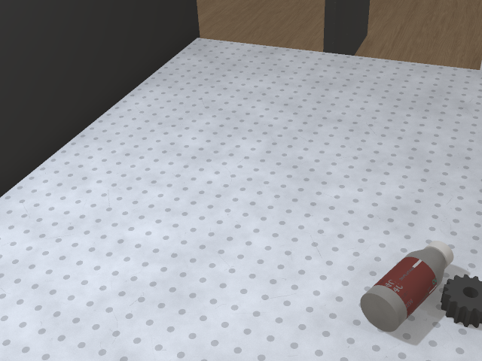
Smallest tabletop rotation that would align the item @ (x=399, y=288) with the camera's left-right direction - 45°
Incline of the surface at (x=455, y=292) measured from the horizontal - 0°
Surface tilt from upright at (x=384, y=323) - 0°
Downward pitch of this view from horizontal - 35°
